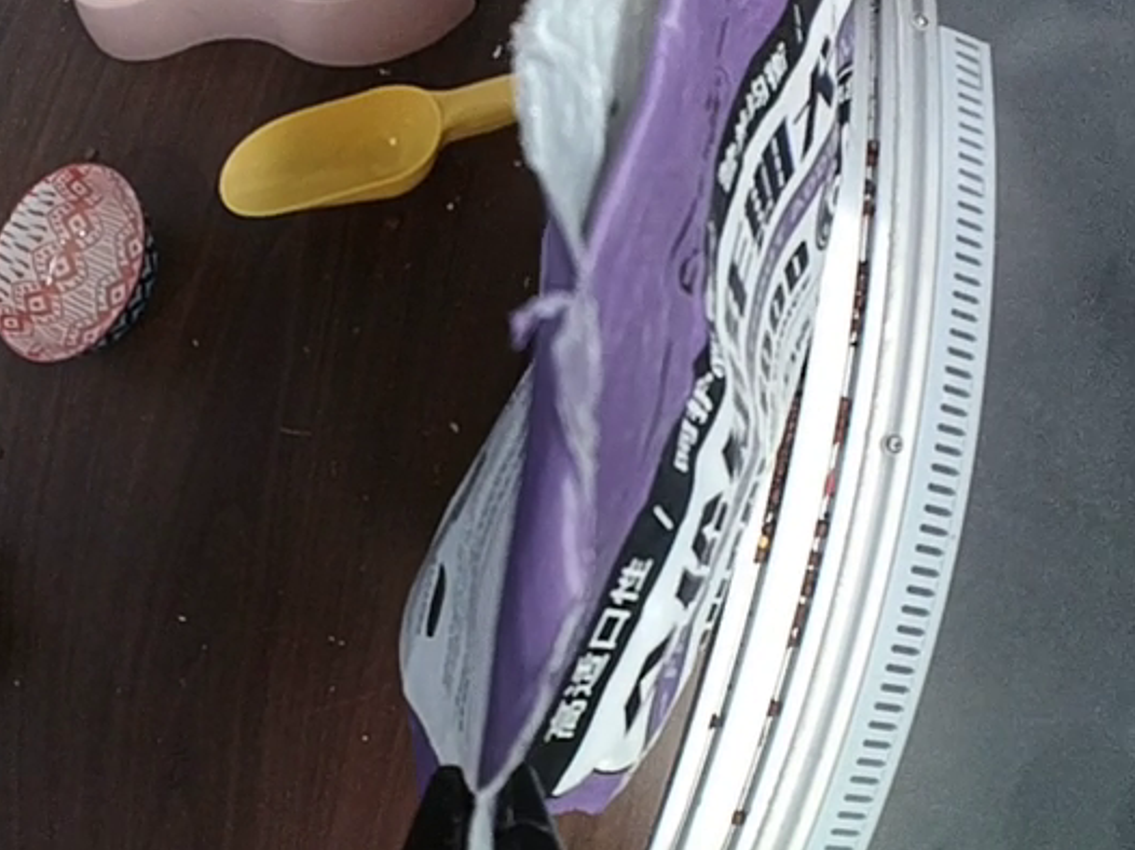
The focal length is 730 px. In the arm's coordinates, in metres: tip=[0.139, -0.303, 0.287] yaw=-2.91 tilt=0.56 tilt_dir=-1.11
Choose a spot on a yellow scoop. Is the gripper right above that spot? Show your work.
Yellow scoop: pixel (361, 147)
Spot straight below the gripper: (559, 590)
Error right in the picture ~ -0.097 m
Error up in the picture ~ 0.226 m
Picture right, in the arm's axes = (cos(yaw), sin(yaw)) = (cos(-2.91), sin(-2.91)) = (-0.973, -0.230)
Picture up, in the arm's axes = (-sin(yaw), cos(yaw)) = (0.230, -0.973)
Move = error right * picture right + error up * picture up = -0.097 * (-0.973, -0.230) + 0.226 * (0.230, -0.973) = (0.146, -0.198) m
Goal = tip + move = (0.139, -0.303) + (0.146, -0.198) = (0.285, -0.501) m
Distance to move = sqrt(0.146**2 + (-0.198)**2) = 0.246 m
Lined up (within 0.02 m)? 0.246 >= 0.02, so no
